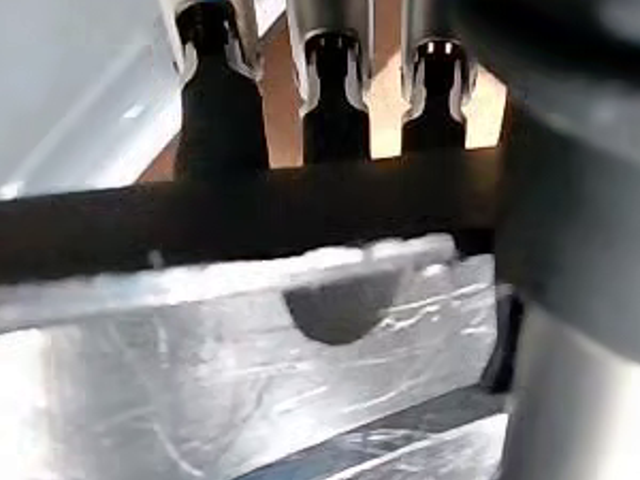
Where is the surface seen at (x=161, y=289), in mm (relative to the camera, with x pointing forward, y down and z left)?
(77, 5, 18)

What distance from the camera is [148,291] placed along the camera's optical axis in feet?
0.252

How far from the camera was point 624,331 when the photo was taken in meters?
0.059

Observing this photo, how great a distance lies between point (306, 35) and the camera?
0.468ft

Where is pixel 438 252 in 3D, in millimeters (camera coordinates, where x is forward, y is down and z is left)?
(81, 2, -15)

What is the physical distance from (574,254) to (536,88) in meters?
0.016

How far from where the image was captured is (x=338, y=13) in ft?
0.448

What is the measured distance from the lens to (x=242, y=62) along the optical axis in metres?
0.122

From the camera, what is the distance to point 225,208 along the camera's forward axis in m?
0.083

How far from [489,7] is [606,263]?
0.027 m

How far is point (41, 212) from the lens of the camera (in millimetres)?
82

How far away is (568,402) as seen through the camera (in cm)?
6.7

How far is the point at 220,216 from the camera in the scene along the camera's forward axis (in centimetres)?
8.2

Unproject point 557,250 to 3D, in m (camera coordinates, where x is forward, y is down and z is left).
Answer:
(0.061, 0.001, -0.023)
